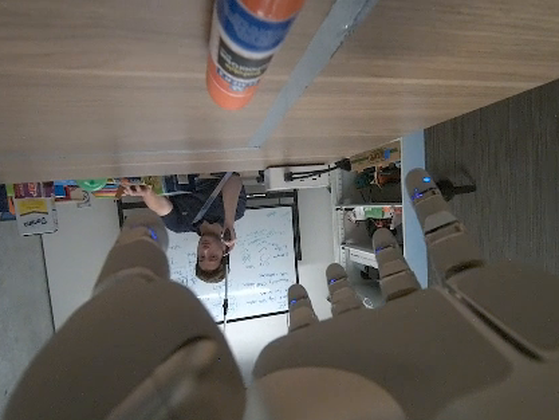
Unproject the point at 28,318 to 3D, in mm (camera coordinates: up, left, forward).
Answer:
(-648, 1608, 1905)

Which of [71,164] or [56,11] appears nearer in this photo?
[56,11]

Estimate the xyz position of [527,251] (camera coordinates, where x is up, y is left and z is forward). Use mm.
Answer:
(-152, -970, 1127)

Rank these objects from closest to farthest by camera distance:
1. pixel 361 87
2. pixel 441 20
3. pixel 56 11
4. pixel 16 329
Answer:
pixel 56 11
pixel 441 20
pixel 361 87
pixel 16 329

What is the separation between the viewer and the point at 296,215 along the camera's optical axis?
2.292 meters

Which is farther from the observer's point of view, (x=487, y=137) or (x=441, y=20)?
(x=487, y=137)

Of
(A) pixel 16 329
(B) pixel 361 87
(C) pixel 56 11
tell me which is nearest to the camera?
(C) pixel 56 11

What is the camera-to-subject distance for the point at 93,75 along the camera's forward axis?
0.600ft

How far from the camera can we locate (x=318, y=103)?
0.264 m

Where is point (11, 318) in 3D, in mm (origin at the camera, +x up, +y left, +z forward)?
(-597, 1585, 1758)

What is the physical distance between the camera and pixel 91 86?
0.648 feet

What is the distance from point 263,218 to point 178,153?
5.977 feet

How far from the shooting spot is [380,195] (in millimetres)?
2412

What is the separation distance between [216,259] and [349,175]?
4.450ft

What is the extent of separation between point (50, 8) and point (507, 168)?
1449 mm

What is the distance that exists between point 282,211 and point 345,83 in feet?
6.725

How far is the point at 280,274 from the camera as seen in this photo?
2.272 m

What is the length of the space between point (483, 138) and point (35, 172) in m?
1.480

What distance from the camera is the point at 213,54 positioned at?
5.22 inches

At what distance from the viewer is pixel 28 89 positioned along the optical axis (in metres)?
0.195

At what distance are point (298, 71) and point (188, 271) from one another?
6.847 feet

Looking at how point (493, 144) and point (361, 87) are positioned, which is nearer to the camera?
point (361, 87)

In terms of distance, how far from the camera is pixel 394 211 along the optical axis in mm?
1806
